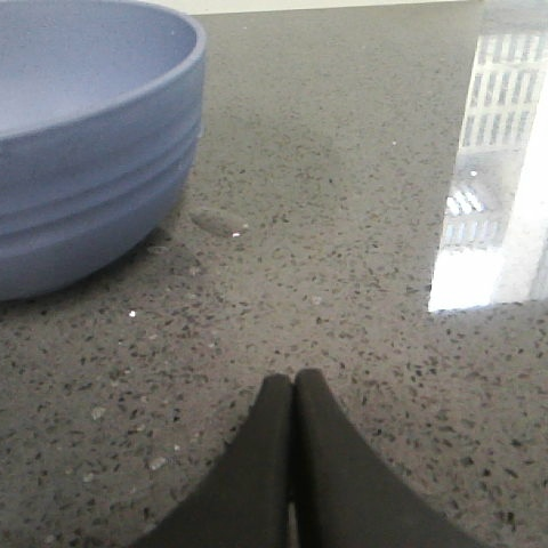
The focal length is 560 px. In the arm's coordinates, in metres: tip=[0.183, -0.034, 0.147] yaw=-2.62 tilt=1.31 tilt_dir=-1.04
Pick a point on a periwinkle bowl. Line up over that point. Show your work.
Periwinkle bowl: at (42, 150)
Spot straight below the gripper: (305, 498)
Error right in the picture ≈ -0.051 m
Error up in the picture ≈ 0.035 m
Picture right, in the arm's axes = (cos(yaw), sin(yaw)) = (cos(-2.62), sin(-2.62)) = (-0.867, -0.498)
Picture up, in the arm's axes = (-sin(yaw), cos(yaw)) = (0.498, -0.867)
Move = error right * picture right + error up * picture up = -0.051 * (-0.867, -0.498) + 0.035 * (0.498, -0.867) = (0.062, -0.005) m
New position = tip + move = (0.183, -0.034) + (0.062, -0.005) = (0.245, -0.039) m
Distance to move = sqrt(0.062^2 + (-0.005)^2) = 0.062 m
Already lined up (within 0.02 m)? 0.062 >= 0.02, so no
